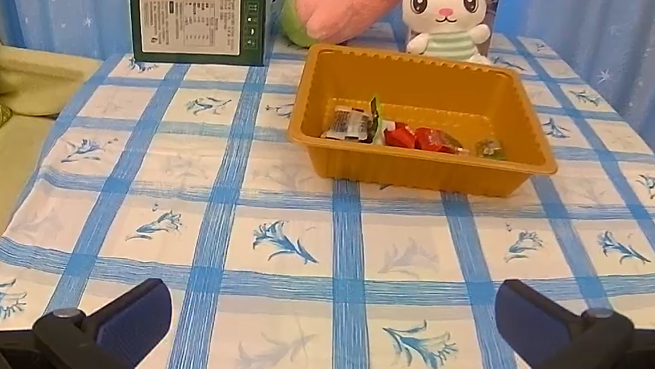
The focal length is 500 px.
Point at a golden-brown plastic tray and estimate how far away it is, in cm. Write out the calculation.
Position in the image: (515, 91)
Edge pixels: (293, 107), (546, 137)
Size in pixels = √((546 - 293)² + (137 - 107)²) = 255 px
Physical size ≈ 28.2 cm
Distance from the camera = focal length · physical size / size in pixels = 500 · 28.2 / 255 = 55.3 cm
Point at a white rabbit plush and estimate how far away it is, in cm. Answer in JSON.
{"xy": [444, 8], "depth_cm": 68.1}
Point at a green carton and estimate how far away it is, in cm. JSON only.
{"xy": [205, 12], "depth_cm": 68.5}
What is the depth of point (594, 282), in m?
0.435
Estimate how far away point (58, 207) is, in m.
0.453
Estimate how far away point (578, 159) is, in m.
0.605
